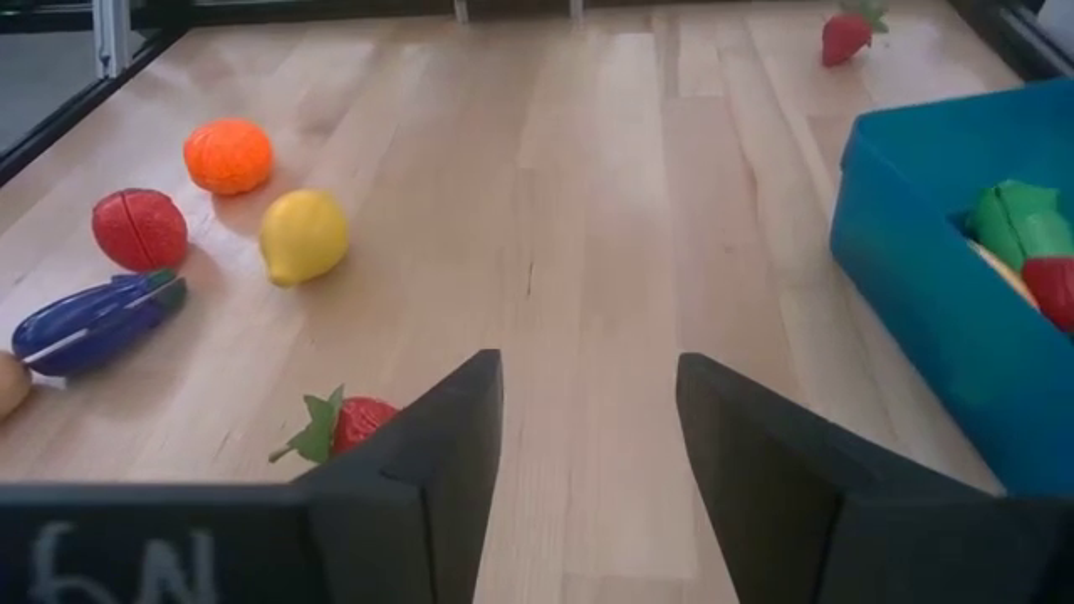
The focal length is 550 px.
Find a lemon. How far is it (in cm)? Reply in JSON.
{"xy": [304, 223], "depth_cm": 27.7}
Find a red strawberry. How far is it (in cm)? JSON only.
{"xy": [1046, 270], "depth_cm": 21.2}
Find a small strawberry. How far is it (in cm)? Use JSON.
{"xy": [344, 418], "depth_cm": 21.3}
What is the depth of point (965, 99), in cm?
24.9
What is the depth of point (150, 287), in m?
0.276
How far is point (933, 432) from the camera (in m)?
0.215
